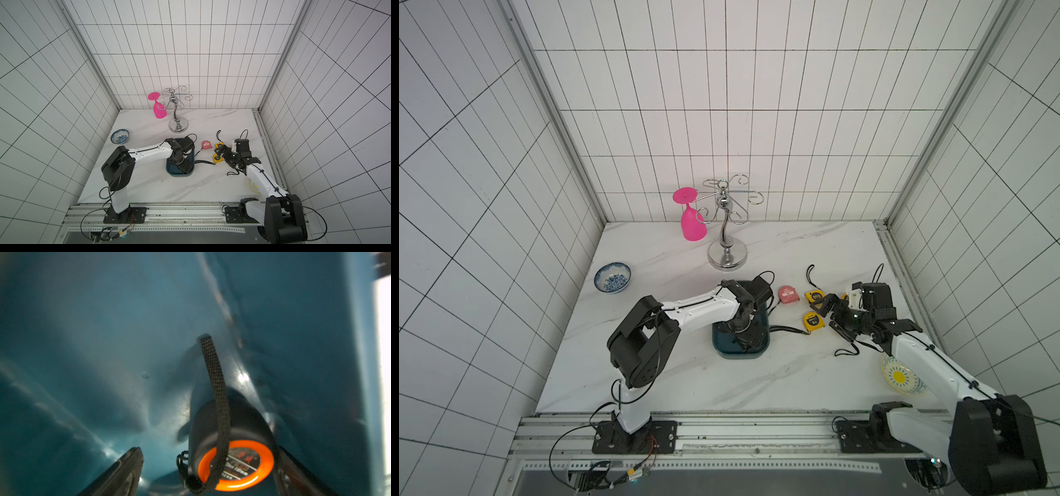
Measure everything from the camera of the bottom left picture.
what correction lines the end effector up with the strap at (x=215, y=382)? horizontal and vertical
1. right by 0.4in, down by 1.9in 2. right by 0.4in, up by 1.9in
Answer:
2
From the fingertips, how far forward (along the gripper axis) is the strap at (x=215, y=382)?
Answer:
0.3in
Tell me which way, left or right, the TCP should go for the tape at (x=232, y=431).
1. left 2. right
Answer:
2
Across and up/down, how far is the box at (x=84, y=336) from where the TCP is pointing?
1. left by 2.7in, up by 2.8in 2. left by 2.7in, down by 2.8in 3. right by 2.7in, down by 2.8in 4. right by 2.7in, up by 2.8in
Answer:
1
